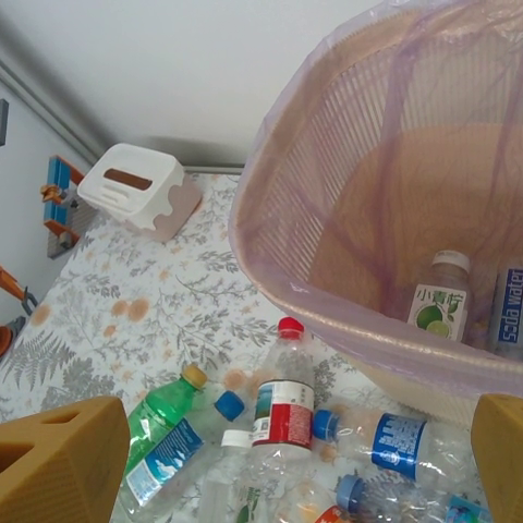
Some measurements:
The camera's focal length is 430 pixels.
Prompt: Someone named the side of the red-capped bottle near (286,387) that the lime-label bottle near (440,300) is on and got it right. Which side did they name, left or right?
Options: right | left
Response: right

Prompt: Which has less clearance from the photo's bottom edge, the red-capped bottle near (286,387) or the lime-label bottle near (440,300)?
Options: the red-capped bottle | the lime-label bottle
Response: the red-capped bottle

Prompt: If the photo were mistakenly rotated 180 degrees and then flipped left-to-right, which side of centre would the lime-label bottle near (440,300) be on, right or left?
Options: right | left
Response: right

